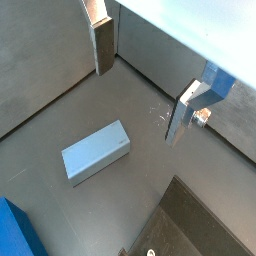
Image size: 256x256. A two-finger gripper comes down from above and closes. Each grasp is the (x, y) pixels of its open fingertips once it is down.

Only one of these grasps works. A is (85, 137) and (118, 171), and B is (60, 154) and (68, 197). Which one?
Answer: A

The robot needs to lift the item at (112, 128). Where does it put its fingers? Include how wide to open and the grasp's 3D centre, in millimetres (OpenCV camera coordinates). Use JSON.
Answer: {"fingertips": [[91, 133], [105, 180]], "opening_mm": 73, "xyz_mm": [-44, 32, 258]}

